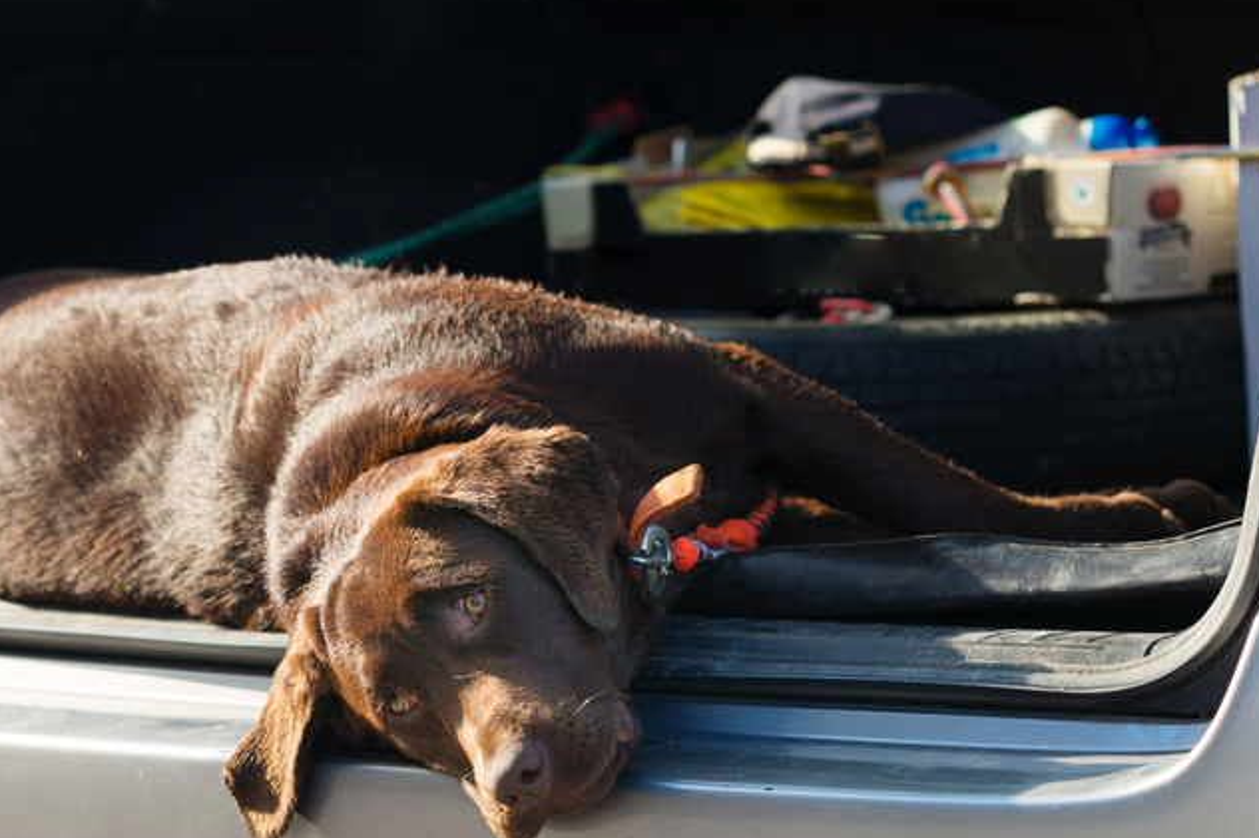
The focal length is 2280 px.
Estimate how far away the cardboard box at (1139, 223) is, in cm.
336.7
